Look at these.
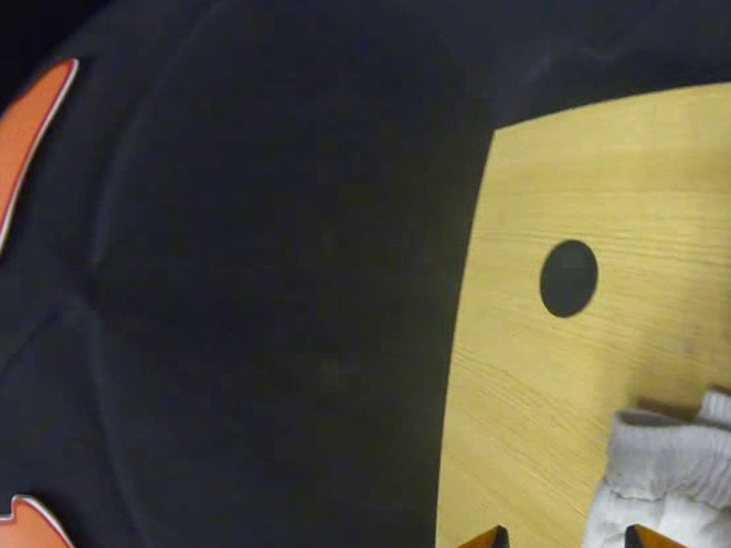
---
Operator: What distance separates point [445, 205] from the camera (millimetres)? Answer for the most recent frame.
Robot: Its depth is about 395mm.
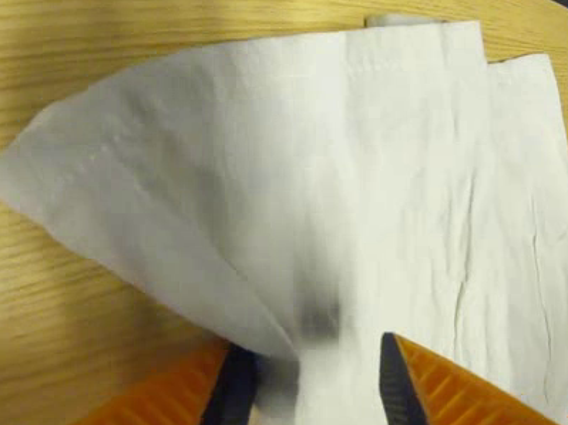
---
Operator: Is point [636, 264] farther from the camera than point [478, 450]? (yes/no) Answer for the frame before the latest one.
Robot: No
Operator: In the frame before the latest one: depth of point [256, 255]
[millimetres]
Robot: Approximately 323mm.
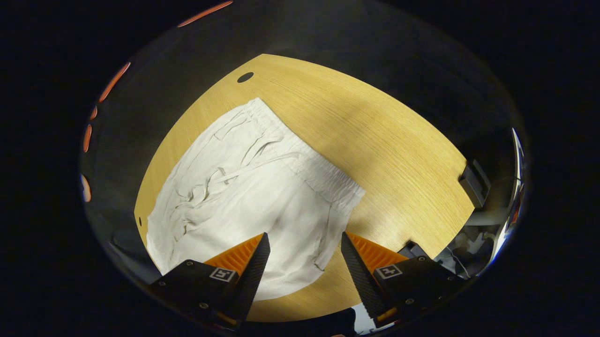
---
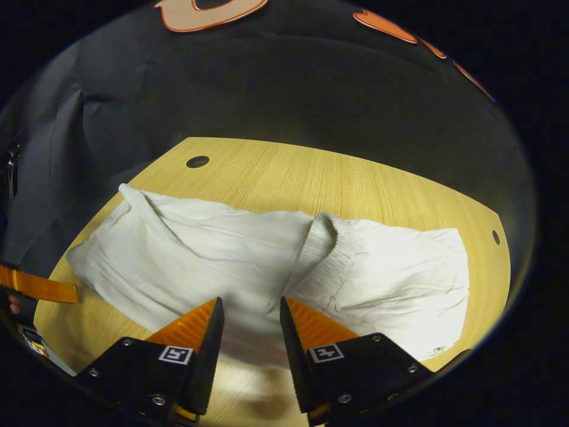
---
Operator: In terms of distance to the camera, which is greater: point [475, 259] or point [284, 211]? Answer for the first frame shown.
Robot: It would be point [475, 259].
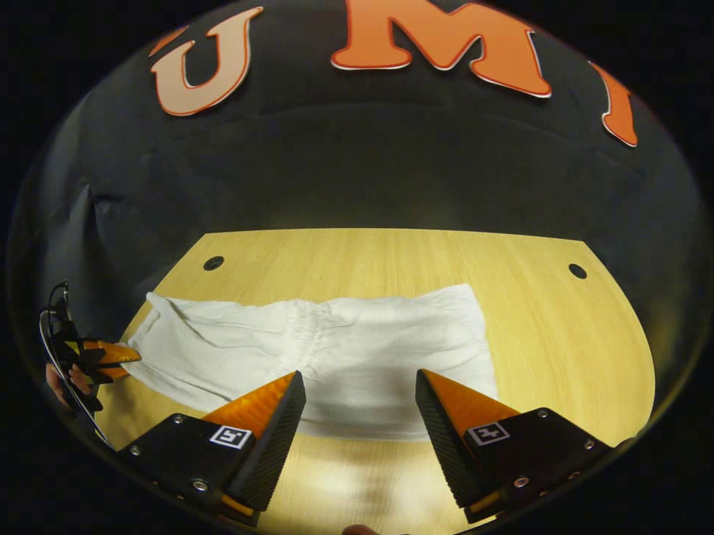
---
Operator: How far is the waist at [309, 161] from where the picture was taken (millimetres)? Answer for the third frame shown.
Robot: The waist at [309, 161] sits about 210mm away.
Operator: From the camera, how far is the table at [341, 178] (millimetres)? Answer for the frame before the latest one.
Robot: Close to 324mm.
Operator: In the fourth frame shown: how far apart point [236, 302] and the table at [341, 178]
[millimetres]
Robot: ~277mm
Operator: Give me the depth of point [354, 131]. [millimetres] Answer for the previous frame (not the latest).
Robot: It's about 331mm away.
